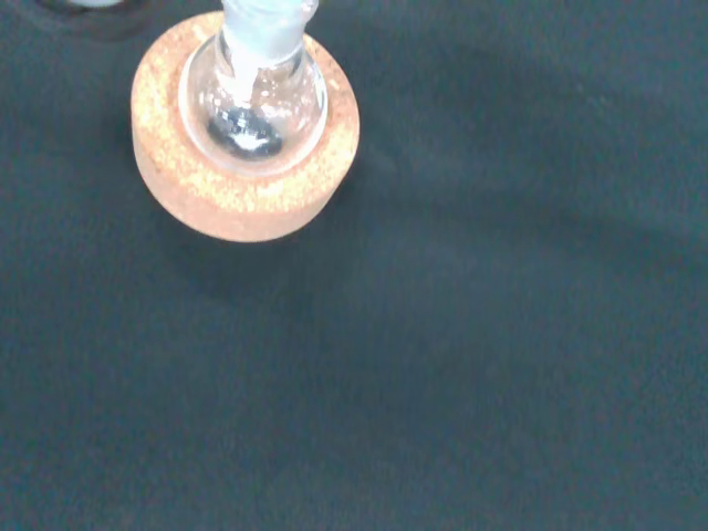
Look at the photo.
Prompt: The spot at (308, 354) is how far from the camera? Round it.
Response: 0.25 m

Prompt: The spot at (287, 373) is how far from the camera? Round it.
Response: 0.24 m

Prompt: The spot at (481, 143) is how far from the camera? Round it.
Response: 0.29 m

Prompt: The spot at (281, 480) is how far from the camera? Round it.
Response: 0.23 m

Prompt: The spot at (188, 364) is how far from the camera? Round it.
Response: 0.23 m

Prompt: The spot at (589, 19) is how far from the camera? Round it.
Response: 0.33 m

